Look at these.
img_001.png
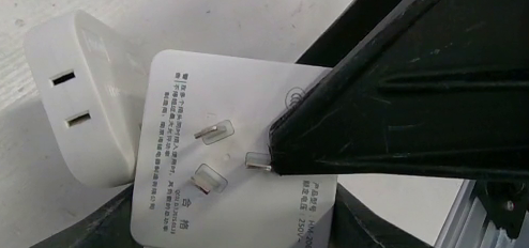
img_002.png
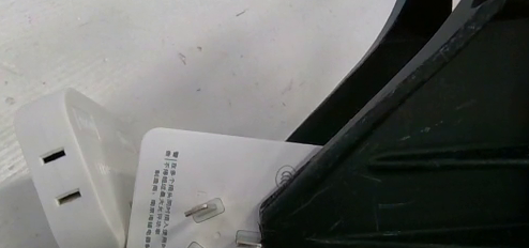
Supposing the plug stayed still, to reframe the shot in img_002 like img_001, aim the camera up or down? Down.
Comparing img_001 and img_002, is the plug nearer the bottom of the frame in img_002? Yes.
